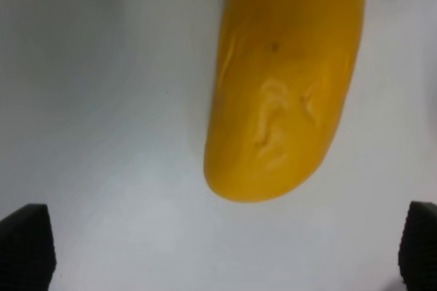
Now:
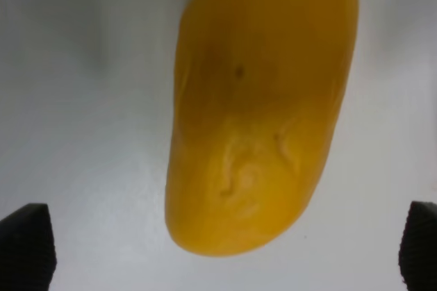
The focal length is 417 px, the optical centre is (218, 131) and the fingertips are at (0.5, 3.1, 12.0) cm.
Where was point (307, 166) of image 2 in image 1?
[327, 124]
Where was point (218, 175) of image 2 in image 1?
[255, 129]
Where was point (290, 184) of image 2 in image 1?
[313, 137]
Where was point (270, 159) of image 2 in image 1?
[297, 116]
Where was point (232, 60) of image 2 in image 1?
[270, 35]
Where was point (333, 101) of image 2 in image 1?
[347, 72]
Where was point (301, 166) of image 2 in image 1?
[321, 123]
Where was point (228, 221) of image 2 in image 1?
[263, 167]
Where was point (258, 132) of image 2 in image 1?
[287, 94]
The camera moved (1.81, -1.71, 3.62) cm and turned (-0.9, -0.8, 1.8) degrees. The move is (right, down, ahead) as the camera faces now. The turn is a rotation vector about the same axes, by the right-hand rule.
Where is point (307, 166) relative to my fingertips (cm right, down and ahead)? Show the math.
Match in image 1: (327, 124)
Lens distortion: small
With the camera's turn undone = (327, 124) rotated by (0.9, 0.8, -1.8) degrees = (333, 114)
Parallax in y = 114 - 166 = -52 px
Pixels from centre = 114 - 131 = -17 px
Depth = (focal length * move down - pixels from centre * move ahead) / parallax = (417 * (-1.71) - (-17) * 3.62) / (-52) = (-713.07 - (-61.54)) / (-52) = -651.53 / (-52) = 12.5 cm
Right of the camera = (x - centre x) * depth / focal length = (307 - 218) * 12.5 / 417 = 2.7 cm
Down from the camera = (y - centre y) * depth / focal length = (166 - 131) * 12.5 / 417 = 1.0 cm
From the fingertips = (right, down, depth) - fingertips = (2.7, 1.0, 12.5) - (0.5, 3.1, 12.0) = (2.2, -2.1, 0.5) cm
Between the fingers? maybe
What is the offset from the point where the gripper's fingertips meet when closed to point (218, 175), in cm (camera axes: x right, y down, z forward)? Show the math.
Match in image 1: (255, 129)
Lens distortion: small
With the camera's turn undone = (255, 129) rotated by (0.9, 0.8, -1.8) degrees = (261, 121)
Parallax in y = 121 - 175 = -54 px
Pixels from centre = 121 - 131 = -10 px
Depth = (focal length * move down - pixels from centre * move ahead) / parallax = (417 * (-1.71) - (-10) * 3.62) / (-54) = (-713.07 - (-36.2)) / (-54) = -676.87 / (-54) = 12.5 cm
Right of the camera = (x - centre x) * depth / focal length = (218 - 218) * 12.5 / 417 = 0.0 cm
Down from the camera = (y - centre y) * depth / focal length = (175 - 131) * 12.5 / 417 = 1.3 cm
From the fingertips = (right, down, depth) - fingertips = (0.0, 1.3, 12.5) - (0.5, 3.1, 12.0) = (-0.5, -1.8, 0.5) cm
Between the fingers? maybe
